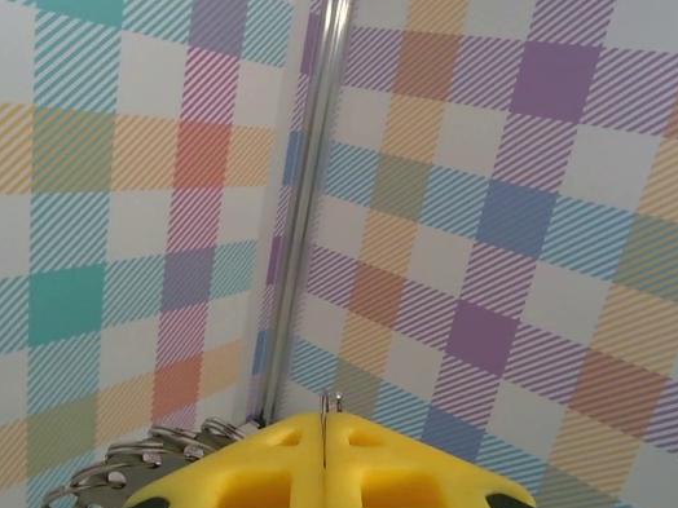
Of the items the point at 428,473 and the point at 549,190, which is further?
the point at 549,190

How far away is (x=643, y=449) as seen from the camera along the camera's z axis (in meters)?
0.629

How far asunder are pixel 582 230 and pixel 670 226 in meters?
0.091

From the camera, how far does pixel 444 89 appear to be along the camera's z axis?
70.6cm

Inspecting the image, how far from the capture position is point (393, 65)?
0.744 metres

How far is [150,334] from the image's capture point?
688 mm

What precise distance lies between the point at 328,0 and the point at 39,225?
521mm

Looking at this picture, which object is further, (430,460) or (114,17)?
(114,17)

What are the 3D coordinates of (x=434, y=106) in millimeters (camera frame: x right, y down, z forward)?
(134, -208, 718)

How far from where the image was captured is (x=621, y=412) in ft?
2.091

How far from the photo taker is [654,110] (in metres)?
0.574

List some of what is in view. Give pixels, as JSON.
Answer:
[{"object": "large thin silver keyring hoop", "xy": [109, 478]}]

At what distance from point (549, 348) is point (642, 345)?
10.7 centimetres

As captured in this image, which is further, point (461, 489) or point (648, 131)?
point (648, 131)

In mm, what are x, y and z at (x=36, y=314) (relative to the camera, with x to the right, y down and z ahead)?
(-332, 67, 544)

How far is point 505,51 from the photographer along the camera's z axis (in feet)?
2.147

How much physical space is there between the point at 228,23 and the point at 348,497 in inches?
26.37

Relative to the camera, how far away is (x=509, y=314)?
0.701m
